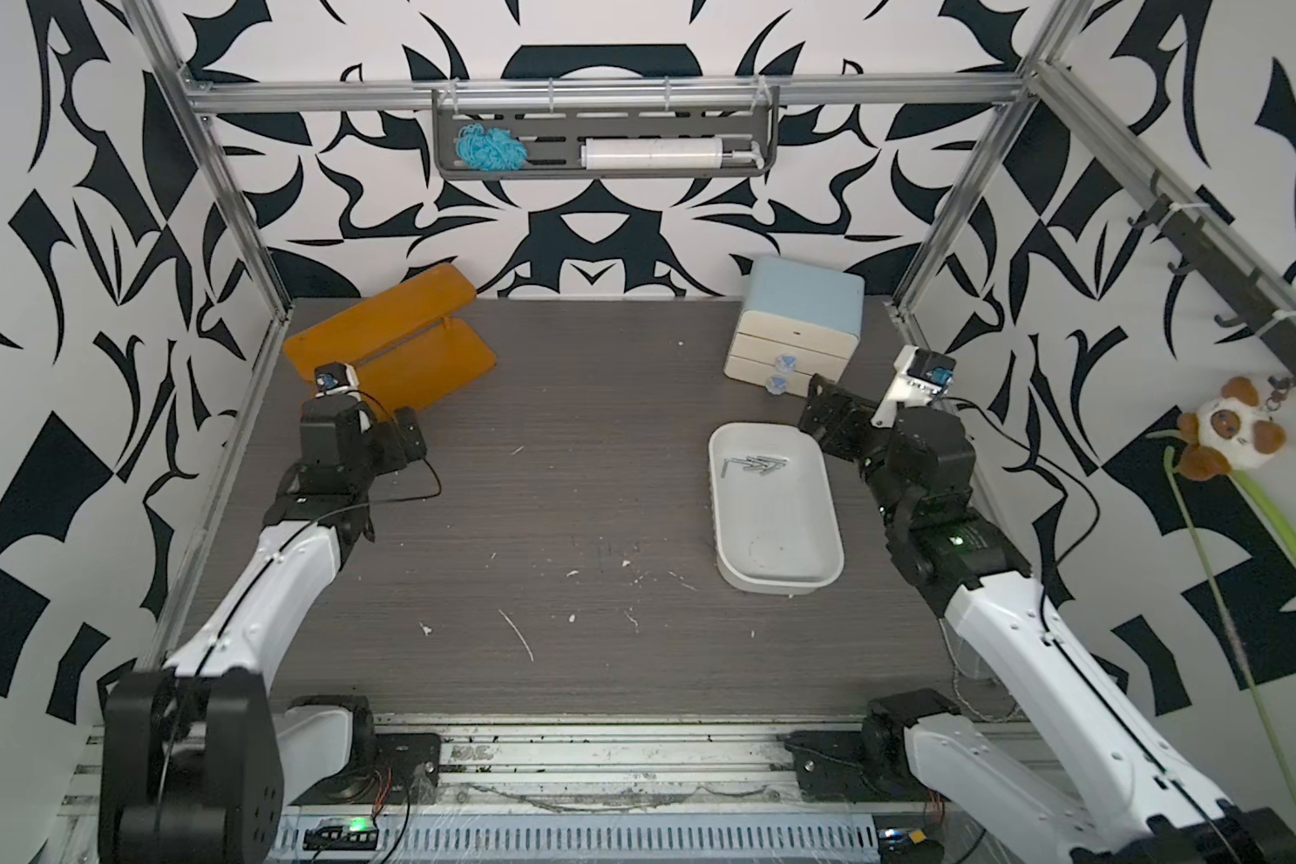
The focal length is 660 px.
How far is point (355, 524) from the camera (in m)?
0.64
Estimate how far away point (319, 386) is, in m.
0.74
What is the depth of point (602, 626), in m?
0.86
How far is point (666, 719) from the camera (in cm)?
79.9
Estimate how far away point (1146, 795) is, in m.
0.41
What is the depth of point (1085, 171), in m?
0.85
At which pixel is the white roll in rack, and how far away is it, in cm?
(595, 153), 91.7 cm
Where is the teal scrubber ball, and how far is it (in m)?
(479, 145), 0.921 m
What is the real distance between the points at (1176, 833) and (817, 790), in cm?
40.0
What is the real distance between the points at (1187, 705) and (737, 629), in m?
0.47
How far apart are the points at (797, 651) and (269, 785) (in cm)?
64.3
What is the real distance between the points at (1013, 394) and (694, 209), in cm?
56.1
